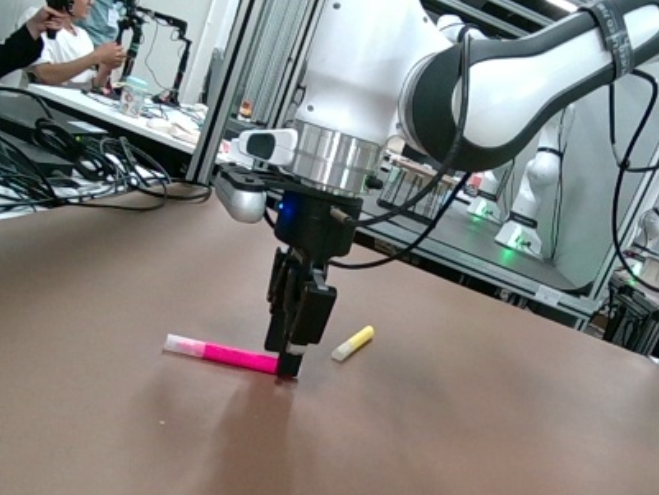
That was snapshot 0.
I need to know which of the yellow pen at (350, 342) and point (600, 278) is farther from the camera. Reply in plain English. Point (600, 278) is the more distant one.
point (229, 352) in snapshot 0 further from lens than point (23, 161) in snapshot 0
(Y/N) N
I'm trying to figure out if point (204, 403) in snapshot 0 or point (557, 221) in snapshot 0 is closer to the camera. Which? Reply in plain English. Point (204, 403) in snapshot 0 is closer to the camera.
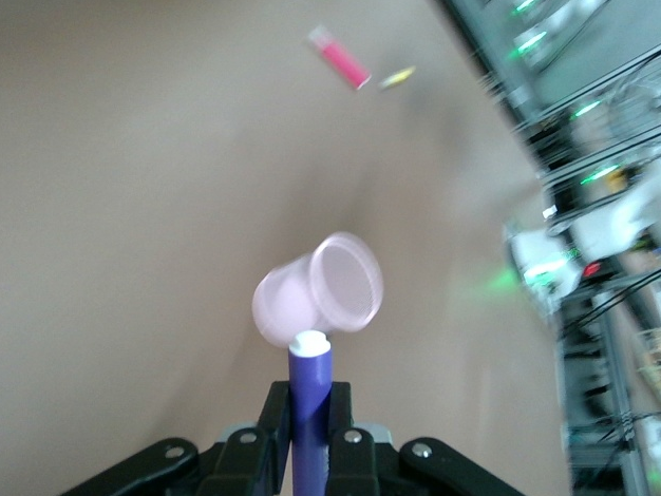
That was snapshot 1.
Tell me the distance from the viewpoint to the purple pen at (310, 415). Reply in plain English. About 143 millimeters from the camera.
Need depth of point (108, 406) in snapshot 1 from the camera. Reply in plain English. It's about 304 millimeters away.
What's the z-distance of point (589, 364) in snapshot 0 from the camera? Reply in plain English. That's 1200 millimeters.
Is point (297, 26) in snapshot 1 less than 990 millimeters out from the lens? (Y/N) Y
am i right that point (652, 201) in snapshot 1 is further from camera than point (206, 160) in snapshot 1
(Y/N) Y
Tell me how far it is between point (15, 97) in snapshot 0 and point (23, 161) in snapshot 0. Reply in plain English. Around 410 millimeters.
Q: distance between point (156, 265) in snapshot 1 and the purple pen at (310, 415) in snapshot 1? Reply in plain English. It's about 277 millimeters.
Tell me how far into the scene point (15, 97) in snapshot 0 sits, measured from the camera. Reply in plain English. Looks like 1378 millimeters.
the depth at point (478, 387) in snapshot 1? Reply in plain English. Looks like 689 millimeters.
